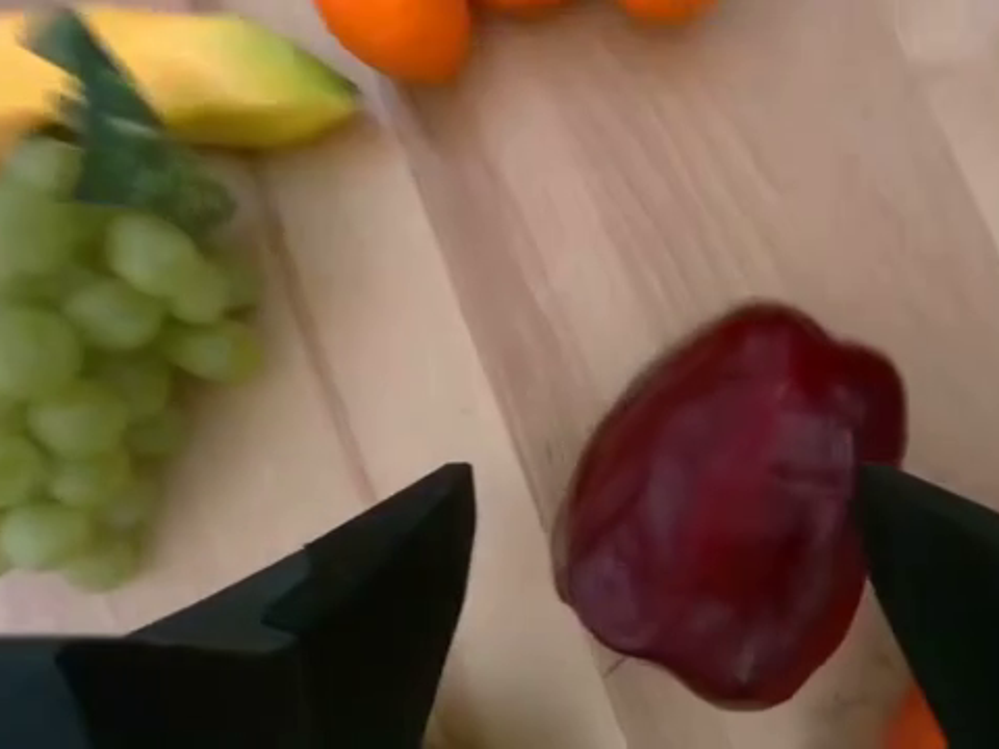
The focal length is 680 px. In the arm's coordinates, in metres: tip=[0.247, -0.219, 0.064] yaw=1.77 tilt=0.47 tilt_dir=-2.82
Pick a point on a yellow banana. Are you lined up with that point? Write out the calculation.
Yellow banana: pixel (157, 75)
Spot straight below the gripper: (657, 489)
Gap right in the image ≈ -0.130 m
Gap up in the image ≈ 0.106 m
Image right, in the arm's axes = (cos(yaw), sin(yaw)) = (cos(1.77), sin(1.77)) = (-0.198, 0.980)
Image up, in the arm's axes = (-sin(yaw), cos(yaw)) = (-0.980, -0.198)
Move = gap right * image right + gap up * image up = -0.130 * (-0.198, 0.980) + 0.106 * (-0.980, -0.198) = (-0.078, -0.148) m
Target = tip + move = (0.247, -0.219) + (-0.078, -0.148) = (0.169, -0.367) m
Distance to move = sqrt((-0.078)^2 + (-0.148)^2) = 0.167 m
Lined up (within 0.02 m)? 0.167 >= 0.02, so no
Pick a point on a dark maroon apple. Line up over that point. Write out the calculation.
Dark maroon apple: pixel (729, 500)
Spot straight below the gripper: (657, 489)
Gap right in the image ≈ 0.014 m
Gap up in the image ≈ -0.002 m
Image right, in the arm's axes = (cos(yaw), sin(yaw)) = (cos(1.77), sin(1.77)) = (-0.198, 0.980)
Image up, in the arm's axes = (-sin(yaw), cos(yaw)) = (-0.980, -0.198)
Move = gap right * image right + gap up * image up = 0.014 * (-0.198, 0.980) + (-0.002) * (-0.980, -0.198) = (-0.001, 0.014) m
Target = tip + move = (0.247, -0.219) + (-0.001, 0.014) = (0.246, -0.205) m
Distance to move = sqrt((-0.001)^2 + 0.014^2) = 0.014 m
Already lined up (within 0.02 m)? 0.014 < 0.02, so yes
